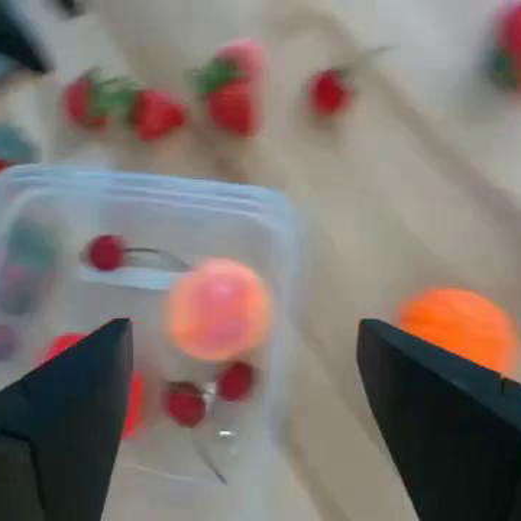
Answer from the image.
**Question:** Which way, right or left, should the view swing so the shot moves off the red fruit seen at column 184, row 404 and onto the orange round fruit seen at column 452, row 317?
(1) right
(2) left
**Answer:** 1

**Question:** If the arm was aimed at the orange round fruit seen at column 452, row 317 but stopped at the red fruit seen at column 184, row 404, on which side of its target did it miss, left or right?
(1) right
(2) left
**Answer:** 2

